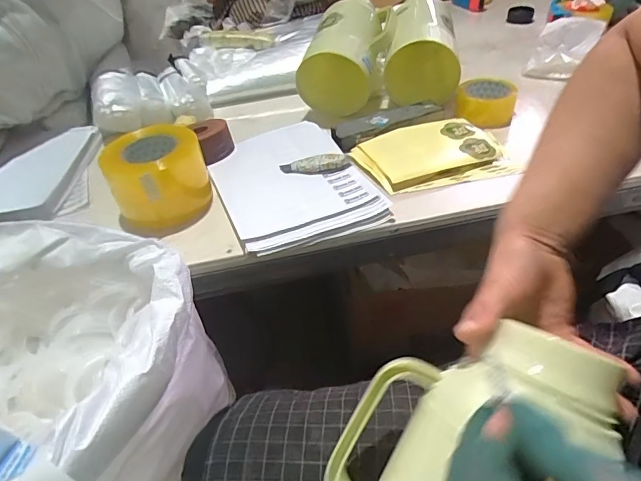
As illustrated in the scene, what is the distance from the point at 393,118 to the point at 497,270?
0.500 m

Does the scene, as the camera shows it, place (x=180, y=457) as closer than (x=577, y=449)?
No

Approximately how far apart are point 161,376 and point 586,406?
304 millimetres

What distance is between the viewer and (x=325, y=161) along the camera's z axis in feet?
2.208

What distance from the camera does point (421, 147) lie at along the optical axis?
71.7cm

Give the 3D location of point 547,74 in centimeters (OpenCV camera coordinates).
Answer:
(45.2, -33.2, 87.5)

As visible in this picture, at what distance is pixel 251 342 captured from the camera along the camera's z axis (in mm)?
939

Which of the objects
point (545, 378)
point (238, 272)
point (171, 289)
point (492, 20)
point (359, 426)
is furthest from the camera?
point (492, 20)

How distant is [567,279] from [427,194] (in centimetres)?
31.6

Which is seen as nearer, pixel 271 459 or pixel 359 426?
pixel 359 426

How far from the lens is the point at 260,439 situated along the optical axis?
0.365 m

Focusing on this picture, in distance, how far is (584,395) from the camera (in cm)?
25.7

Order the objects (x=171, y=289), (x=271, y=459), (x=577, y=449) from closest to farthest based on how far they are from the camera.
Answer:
(x=577, y=449) < (x=271, y=459) < (x=171, y=289)

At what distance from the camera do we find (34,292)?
464 millimetres

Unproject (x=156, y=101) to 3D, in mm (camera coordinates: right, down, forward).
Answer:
(-329, -281, 884)

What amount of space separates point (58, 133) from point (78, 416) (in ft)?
2.563

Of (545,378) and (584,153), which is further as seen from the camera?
(584,153)

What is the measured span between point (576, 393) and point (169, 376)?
11.80 inches

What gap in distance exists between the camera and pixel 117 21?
933 millimetres

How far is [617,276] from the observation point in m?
0.694

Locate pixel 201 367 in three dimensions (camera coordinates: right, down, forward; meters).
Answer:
(-0.124, 0.132, 0.458)

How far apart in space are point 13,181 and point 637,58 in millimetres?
1005

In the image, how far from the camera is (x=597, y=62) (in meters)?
0.378
